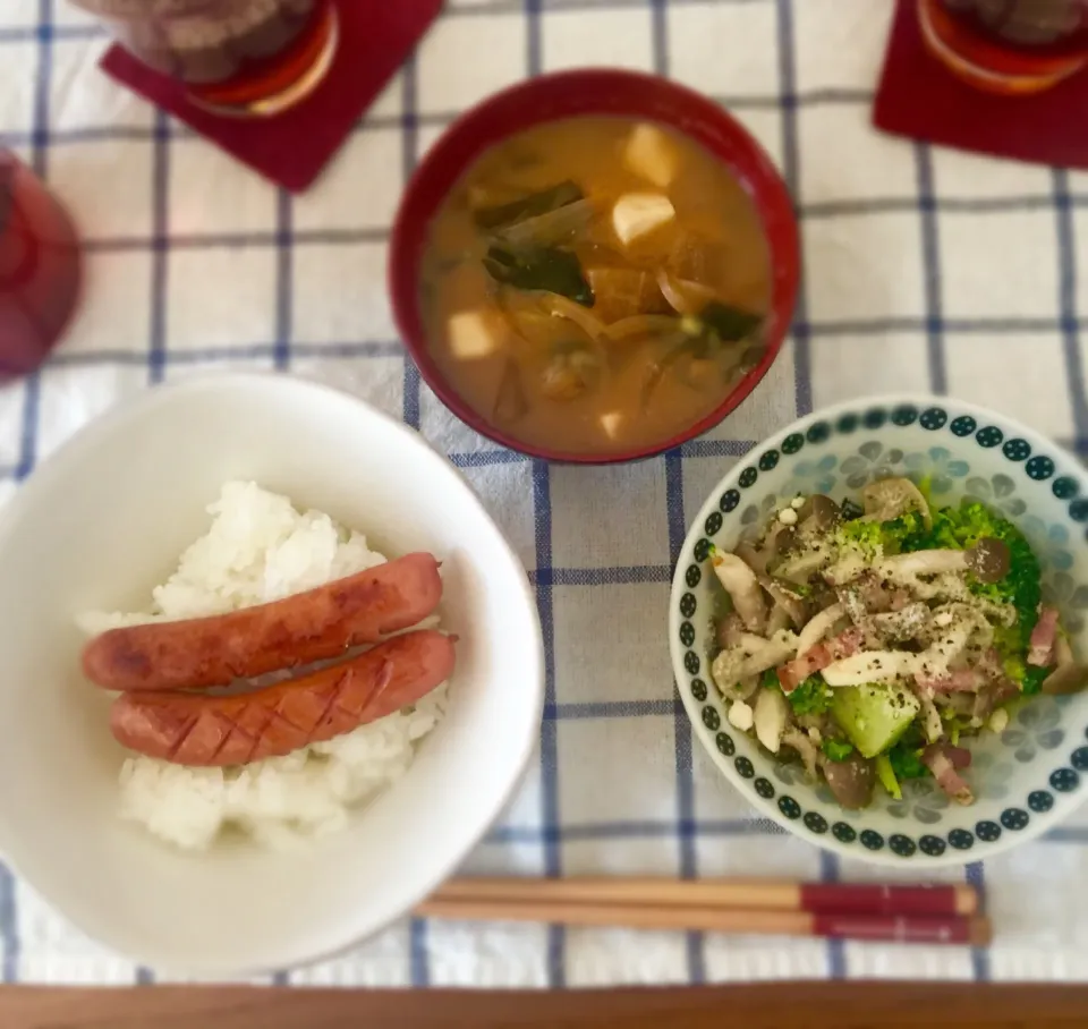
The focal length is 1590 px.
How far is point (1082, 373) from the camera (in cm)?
50.4
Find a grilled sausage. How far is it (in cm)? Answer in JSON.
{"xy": [266, 632], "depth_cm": 44.1}
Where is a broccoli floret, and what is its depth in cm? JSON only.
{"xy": [1001, 592], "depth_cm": 46.2}
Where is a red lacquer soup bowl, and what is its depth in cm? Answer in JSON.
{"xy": [593, 103], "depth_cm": 48.7}
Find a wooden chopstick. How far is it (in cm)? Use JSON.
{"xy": [724, 906], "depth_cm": 48.0}
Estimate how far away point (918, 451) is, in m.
0.469
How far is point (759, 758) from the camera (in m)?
0.457
